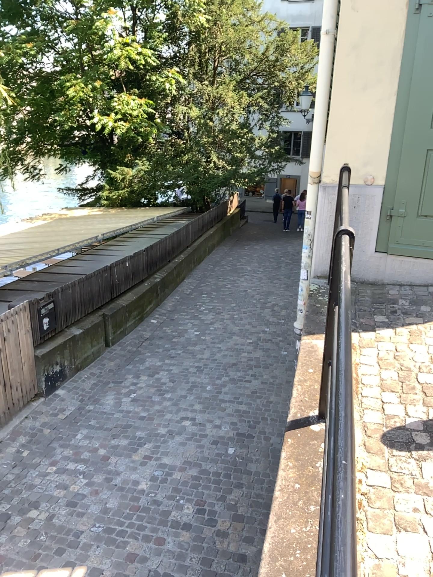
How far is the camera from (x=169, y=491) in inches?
168

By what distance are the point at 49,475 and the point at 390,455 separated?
346cm

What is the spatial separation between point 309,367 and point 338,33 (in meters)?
2.50

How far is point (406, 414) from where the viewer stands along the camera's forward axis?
7.75ft

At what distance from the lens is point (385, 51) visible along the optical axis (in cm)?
344

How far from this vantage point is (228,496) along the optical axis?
4.20 m

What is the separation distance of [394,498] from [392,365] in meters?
0.99

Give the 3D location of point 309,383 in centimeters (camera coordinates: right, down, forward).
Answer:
(46, 49, 244)

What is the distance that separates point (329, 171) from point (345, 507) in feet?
11.3

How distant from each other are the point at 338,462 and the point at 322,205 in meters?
3.39

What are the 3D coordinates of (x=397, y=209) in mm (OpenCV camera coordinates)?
(1375, -591, 3697)

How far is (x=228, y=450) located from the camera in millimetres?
4840

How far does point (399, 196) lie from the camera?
12.0ft

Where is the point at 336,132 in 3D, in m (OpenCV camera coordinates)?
(0.91, -1.18, 3.70)

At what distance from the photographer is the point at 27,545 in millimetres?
3656

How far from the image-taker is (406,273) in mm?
3775

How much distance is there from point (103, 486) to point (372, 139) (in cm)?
369

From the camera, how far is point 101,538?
147 inches
